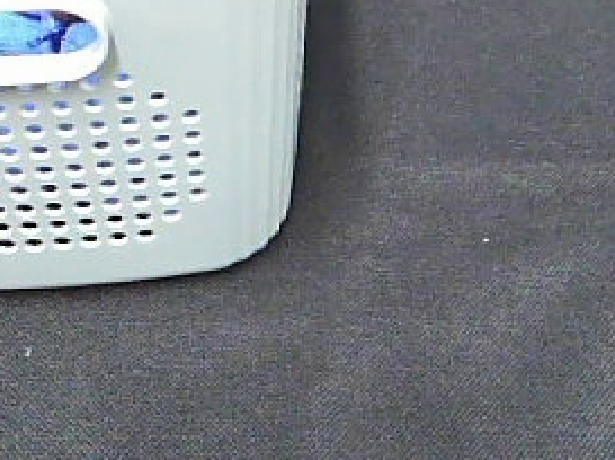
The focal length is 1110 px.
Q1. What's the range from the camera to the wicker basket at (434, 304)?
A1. I don't see any wicker basket in this image.

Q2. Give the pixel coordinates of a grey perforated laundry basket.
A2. (1, 152)

